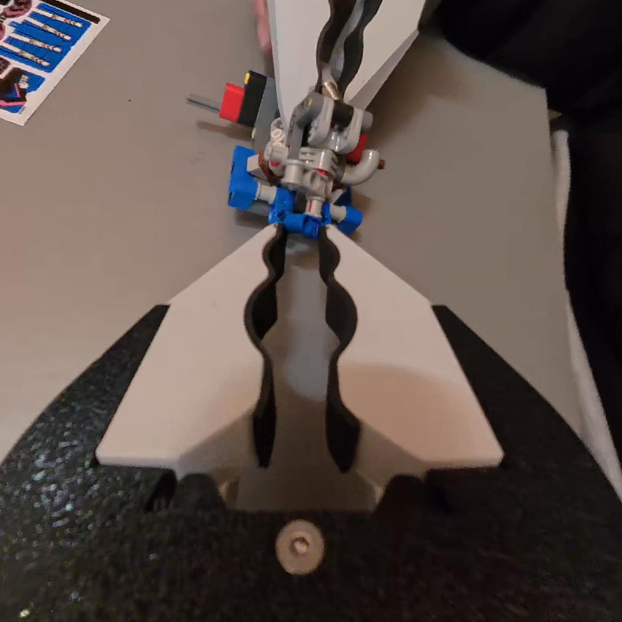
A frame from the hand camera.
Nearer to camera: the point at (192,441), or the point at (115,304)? The point at (192,441)
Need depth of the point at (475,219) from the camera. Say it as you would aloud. Two hundred seventeen millimetres
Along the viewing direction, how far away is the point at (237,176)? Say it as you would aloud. One hundred fifty-seven millimetres
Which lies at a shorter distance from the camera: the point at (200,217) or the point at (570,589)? The point at (570,589)
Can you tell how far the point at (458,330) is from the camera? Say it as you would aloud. Ninety-one millimetres
